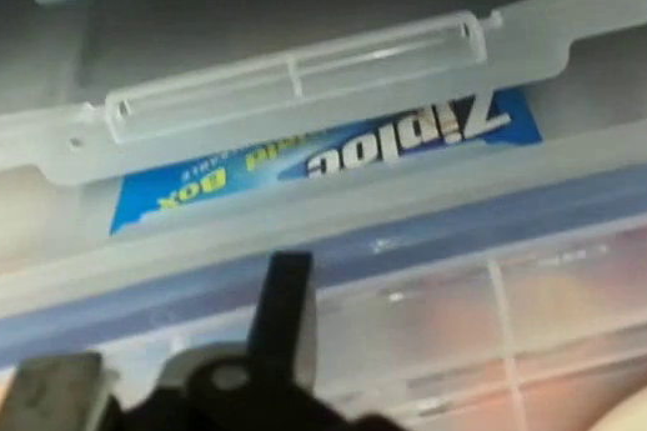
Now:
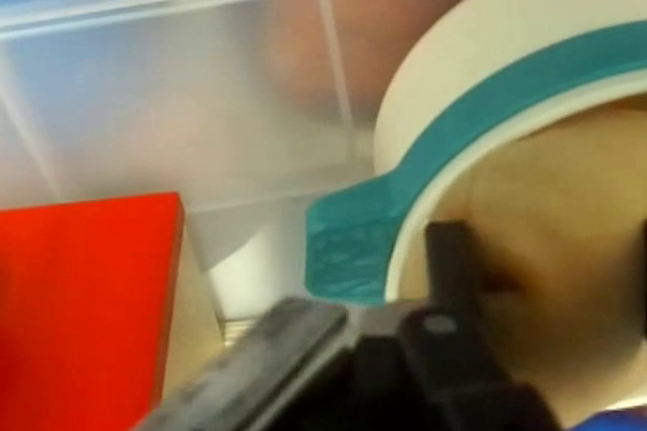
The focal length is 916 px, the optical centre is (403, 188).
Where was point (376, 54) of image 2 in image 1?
out of view
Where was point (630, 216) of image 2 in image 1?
out of view
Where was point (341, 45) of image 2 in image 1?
out of view
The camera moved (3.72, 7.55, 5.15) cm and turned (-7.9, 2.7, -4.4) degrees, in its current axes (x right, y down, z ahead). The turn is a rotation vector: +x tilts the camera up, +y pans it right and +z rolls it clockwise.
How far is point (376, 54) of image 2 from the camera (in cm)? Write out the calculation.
Same point in image 1: out of view, so can't triangulate
Depth by eye ~ 24.5 cm
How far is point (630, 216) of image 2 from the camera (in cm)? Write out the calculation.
Same point in image 1: out of view, so can't triangulate
Depth by eye ~ 16.4 cm
